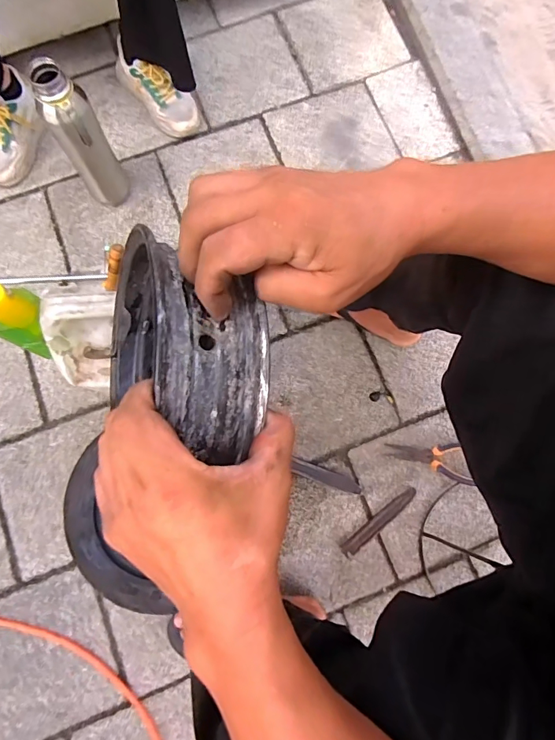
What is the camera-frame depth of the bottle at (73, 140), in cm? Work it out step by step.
Edges: (34, 58), (120, 205)
True span parallel to the image plane ~ 31.2 cm
Span in the image = sqrt((120 - 34)**2 + (205 - 58)**2) = 170 px
Focal length ~ 430 px
Distance from the camera = focal length * true span / span in the image = 430 * 31.2 / 170 = 78.9 cm
